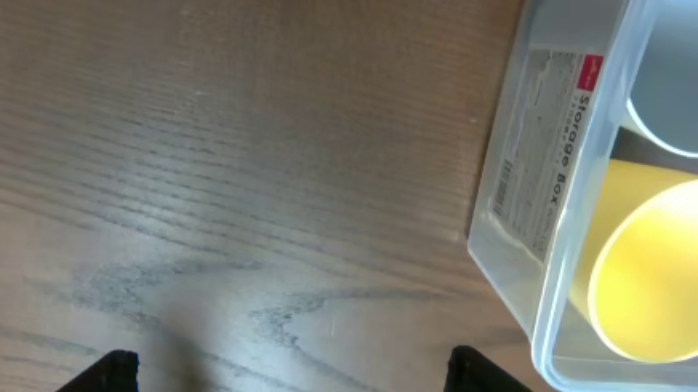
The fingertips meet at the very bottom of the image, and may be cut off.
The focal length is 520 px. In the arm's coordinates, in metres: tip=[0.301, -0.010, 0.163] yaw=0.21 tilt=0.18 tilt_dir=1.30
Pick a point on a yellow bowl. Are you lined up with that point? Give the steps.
Yellow bowl: at (681, 260)
Spot straight below the gripper: (250, 154)
Error right in the picture: about 0.184 m
Error up in the picture: about -0.031 m
Picture right, in the arm's axes = (cos(yaw), sin(yaw)) = (cos(0.21), sin(0.21)) = (0.978, 0.208)
Picture up, in the arm's axes = (-sin(yaw), cos(yaw)) = (-0.208, 0.978)
Move = error right * picture right + error up * picture up = 0.184 * (0.978, 0.208) + (-0.031) * (-0.208, 0.978) = (0.186, 0.008) m
Target = tip + move = (0.301, -0.010) + (0.186, 0.008) = (0.487, -0.002) m
Distance to move = sqrt(0.186^2 + 0.008^2) = 0.186 m
Lined up (within 0.02 m)? 0.186 >= 0.02, so no
